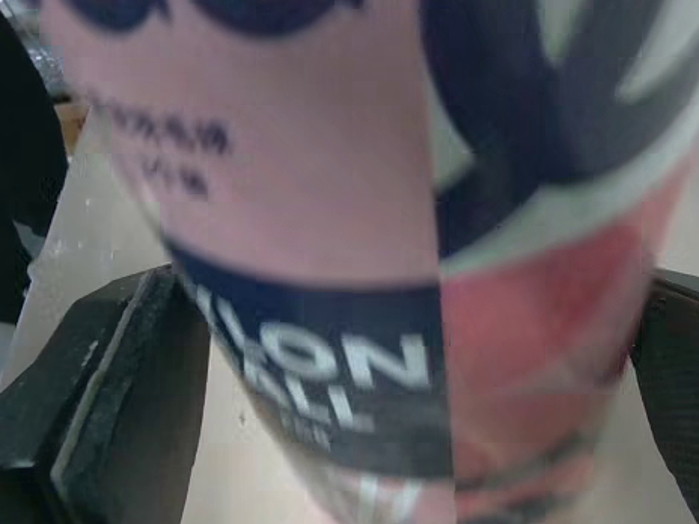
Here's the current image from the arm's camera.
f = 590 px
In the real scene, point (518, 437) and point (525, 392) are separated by 0.7 centimetres, point to point.
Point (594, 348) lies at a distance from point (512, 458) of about 1.7 centimetres.
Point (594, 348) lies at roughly 7.0 centimetres from the camera.
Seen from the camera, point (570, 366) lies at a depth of 6.9 centimetres.
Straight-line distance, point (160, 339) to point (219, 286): 1.5 centimetres.
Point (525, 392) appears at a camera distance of 6.7 centimetres.
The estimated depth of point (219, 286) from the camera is 6.0 centimetres.
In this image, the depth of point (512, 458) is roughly 7.3 centimetres.
